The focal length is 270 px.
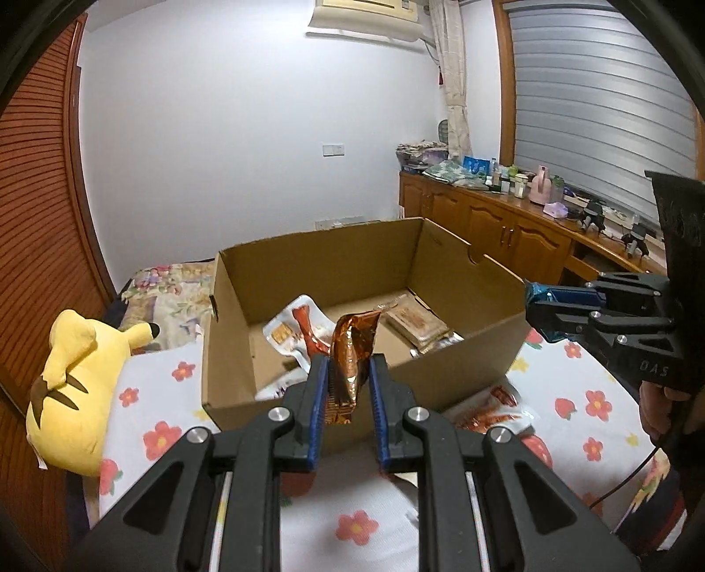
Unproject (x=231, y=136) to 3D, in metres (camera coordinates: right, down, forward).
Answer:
(-0.823, -1.080, 1.516)

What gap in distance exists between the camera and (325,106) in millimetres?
1655

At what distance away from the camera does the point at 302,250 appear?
35.8cm

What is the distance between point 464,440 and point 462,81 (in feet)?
7.687

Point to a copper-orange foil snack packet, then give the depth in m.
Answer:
(352,352), 0.118 m

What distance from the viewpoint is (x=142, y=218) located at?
4.940 ft

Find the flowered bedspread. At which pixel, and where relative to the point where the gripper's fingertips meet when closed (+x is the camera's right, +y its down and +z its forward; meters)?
[154, 396], offset (-0.253, 0.100, 0.131)

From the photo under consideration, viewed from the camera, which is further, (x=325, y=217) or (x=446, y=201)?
(x=325, y=217)

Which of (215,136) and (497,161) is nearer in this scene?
(215,136)

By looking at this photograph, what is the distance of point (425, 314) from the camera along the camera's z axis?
1.202 feet

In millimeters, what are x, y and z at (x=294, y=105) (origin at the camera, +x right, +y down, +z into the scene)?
(-402, -1336, 1570)

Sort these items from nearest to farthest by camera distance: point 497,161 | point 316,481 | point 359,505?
point 359,505 < point 316,481 < point 497,161

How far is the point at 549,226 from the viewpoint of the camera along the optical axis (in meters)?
1.038

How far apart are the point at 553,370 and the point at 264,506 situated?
39.2 centimetres

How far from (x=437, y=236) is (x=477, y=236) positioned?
138.6 cm

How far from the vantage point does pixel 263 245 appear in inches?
13.19

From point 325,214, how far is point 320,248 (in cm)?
185.1

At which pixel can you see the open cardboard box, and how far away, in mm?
(440,352), 179 mm

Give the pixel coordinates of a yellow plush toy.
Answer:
(74, 374)

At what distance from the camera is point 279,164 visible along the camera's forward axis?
1.769 m

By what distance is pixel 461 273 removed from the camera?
0.337 meters
